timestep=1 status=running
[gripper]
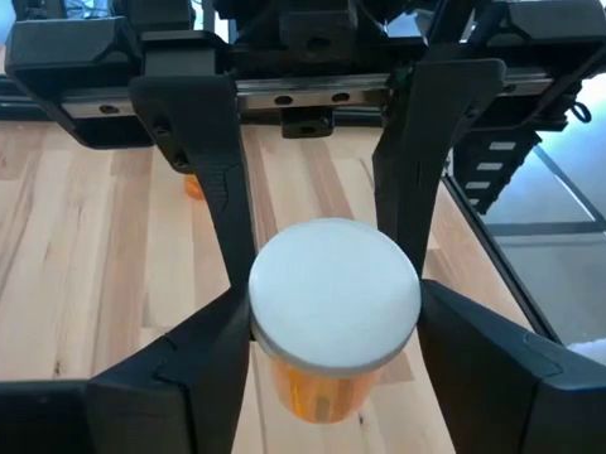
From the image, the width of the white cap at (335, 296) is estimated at 1.6 inches.
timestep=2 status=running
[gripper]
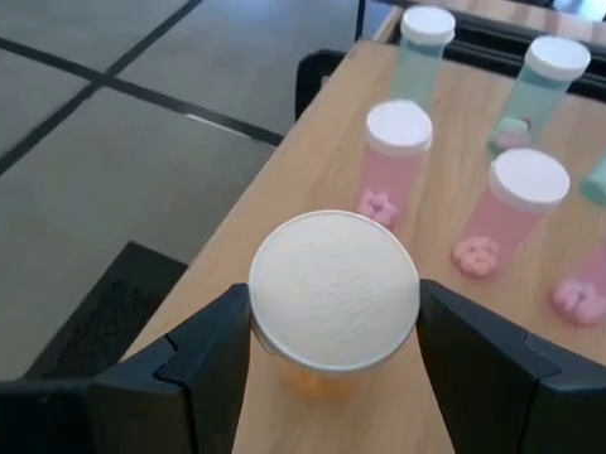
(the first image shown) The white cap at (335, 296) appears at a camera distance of 3.8 inches.
